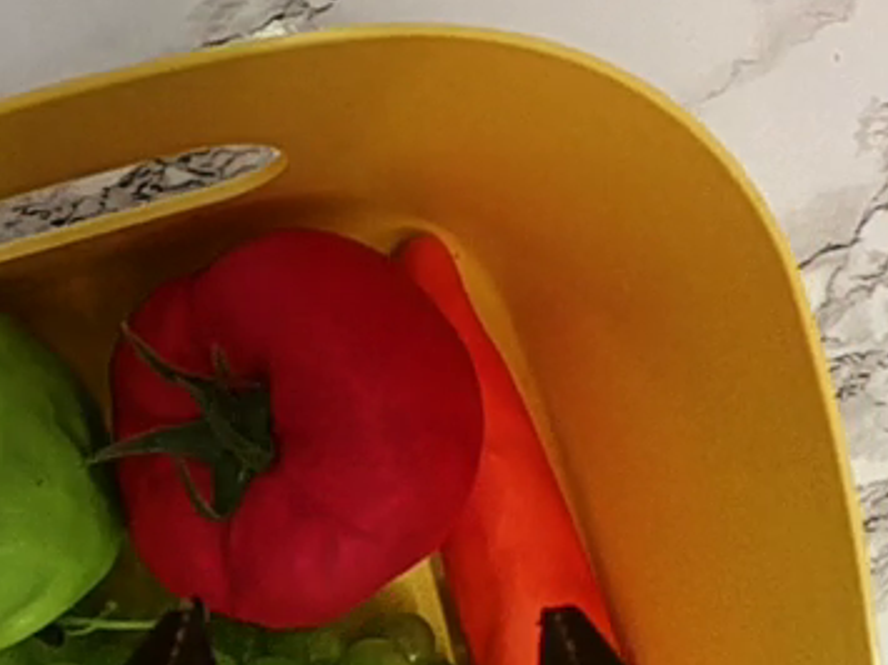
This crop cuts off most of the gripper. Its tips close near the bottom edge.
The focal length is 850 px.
* **the orange-red carrot fingertip range:** 3.9 in
